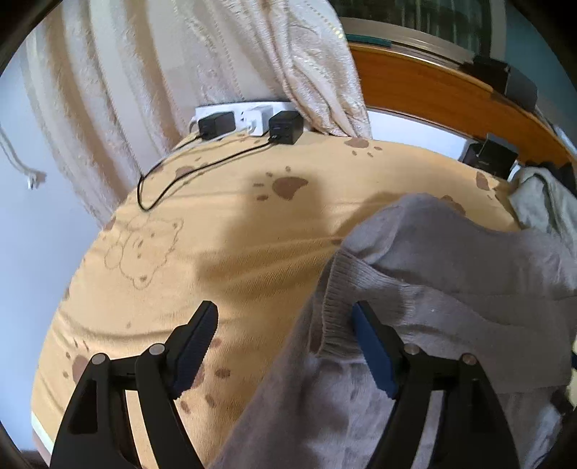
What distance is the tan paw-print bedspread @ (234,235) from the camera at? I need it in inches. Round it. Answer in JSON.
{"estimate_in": 8}
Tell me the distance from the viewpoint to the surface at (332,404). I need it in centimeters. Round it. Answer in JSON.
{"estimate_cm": 11}
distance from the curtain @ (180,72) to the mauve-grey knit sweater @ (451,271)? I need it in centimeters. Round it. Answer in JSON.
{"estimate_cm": 53}
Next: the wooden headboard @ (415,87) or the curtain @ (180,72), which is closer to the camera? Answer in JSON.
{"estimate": "wooden headboard"}
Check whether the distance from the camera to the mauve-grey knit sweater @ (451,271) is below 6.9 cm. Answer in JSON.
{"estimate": false}
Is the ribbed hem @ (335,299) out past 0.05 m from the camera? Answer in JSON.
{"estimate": true}
